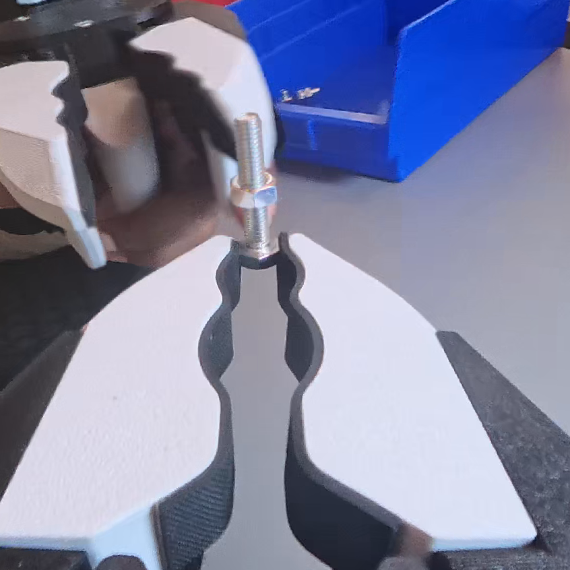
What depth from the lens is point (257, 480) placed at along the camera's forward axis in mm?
221

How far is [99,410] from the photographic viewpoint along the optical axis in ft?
0.259

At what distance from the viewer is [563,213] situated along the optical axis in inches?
12.33

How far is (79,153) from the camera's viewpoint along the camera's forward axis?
0.429 ft

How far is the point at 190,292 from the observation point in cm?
10.4

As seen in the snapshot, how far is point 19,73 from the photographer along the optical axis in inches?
6.58

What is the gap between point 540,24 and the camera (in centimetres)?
44.3

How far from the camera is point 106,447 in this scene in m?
0.074
